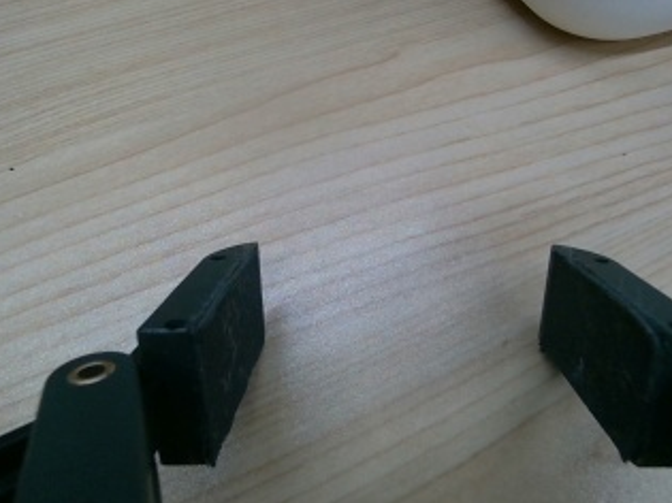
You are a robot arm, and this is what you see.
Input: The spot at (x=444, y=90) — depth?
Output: The depth of the spot at (x=444, y=90) is 14.5 cm.
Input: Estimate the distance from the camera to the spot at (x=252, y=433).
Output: From the lens, the spot at (x=252, y=433) is about 9.6 cm away.
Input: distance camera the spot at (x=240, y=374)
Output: The z-distance from the camera to the spot at (x=240, y=374) is 8.1 cm.
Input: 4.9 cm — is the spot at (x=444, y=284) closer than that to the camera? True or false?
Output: False.
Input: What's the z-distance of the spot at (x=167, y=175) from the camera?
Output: The depth of the spot at (x=167, y=175) is 13.1 cm.
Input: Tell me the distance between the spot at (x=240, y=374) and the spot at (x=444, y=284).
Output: A straight line from the spot at (x=240, y=374) to the spot at (x=444, y=284) would be 5.4 cm long.
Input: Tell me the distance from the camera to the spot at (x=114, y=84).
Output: From where the picture was taken, the spot at (x=114, y=84) is about 15.1 cm away.
